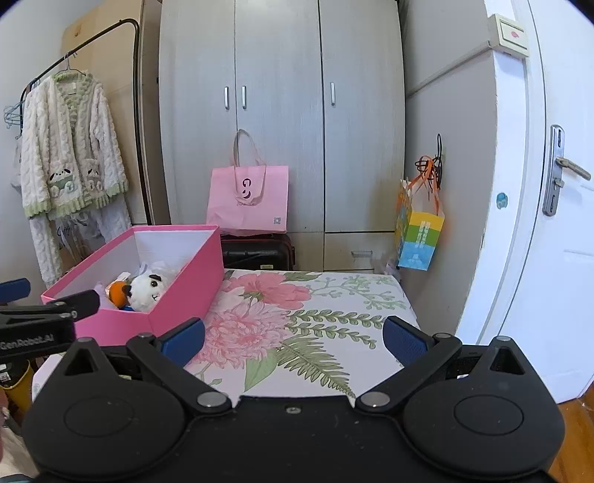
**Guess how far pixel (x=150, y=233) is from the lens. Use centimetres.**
Close to 51.9 centimetres.

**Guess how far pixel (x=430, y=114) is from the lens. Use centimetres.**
Close to 80.3 centimetres.

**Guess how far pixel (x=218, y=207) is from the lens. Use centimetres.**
Close to 104.5 centimetres.

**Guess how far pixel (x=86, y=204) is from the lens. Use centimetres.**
Close to 95.8 centimetres.

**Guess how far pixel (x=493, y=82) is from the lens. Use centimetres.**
Close to 38.2 centimetres.

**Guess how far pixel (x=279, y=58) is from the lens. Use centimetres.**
Close to 90.7 centimetres.

